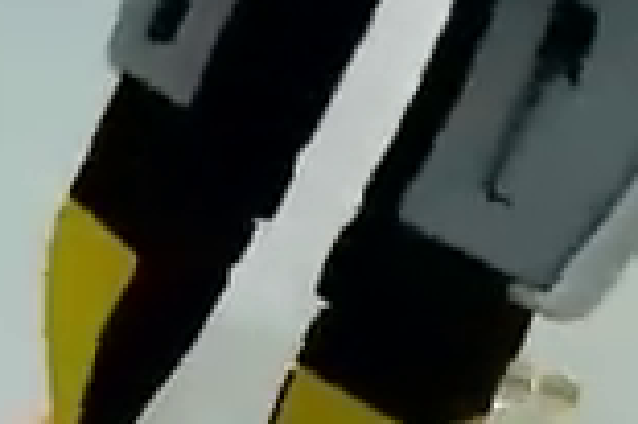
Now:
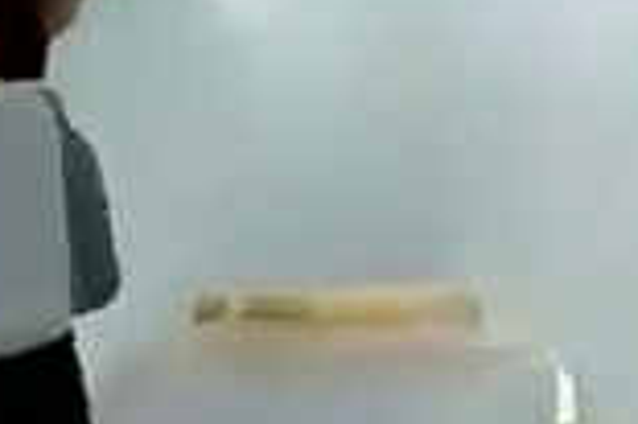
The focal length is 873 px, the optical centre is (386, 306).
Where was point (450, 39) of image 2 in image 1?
hidden
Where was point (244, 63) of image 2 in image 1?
hidden
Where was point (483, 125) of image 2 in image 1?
hidden
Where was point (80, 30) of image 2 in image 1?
out of view
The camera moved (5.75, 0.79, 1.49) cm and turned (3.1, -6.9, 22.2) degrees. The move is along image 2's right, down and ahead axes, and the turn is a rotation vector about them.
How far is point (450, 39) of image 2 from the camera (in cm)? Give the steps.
Match in image 1: hidden, so can't triangulate
Depth by eye ≈ 39.7 cm
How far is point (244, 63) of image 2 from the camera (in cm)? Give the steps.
Match in image 1: hidden, so can't triangulate
Depth by eye ≈ 43.0 cm
